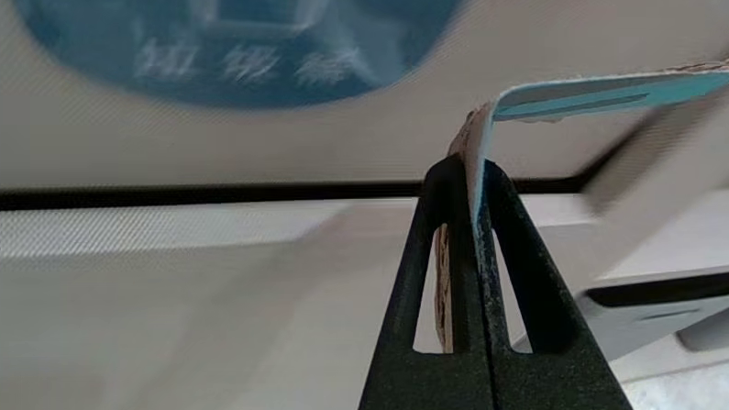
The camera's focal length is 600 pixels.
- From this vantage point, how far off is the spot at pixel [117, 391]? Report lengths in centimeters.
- 32.0 cm.
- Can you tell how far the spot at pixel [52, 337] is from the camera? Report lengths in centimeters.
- 24.3 cm.
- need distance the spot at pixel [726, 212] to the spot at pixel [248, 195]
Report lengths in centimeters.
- 41.0 cm.
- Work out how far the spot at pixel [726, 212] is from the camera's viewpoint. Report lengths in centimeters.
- 45.5 cm.
